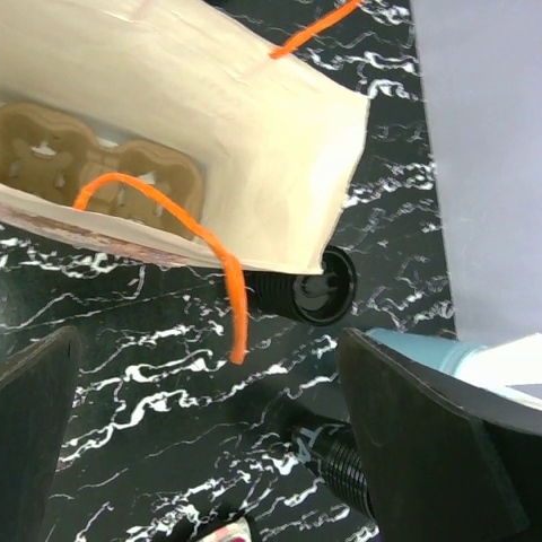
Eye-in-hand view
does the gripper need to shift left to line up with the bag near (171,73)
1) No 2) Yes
2) Yes

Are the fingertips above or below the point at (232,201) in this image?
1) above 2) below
2) below

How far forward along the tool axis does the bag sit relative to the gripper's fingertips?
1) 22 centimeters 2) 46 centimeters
1) 22 centimeters

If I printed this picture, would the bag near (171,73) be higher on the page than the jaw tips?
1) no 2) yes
2) yes

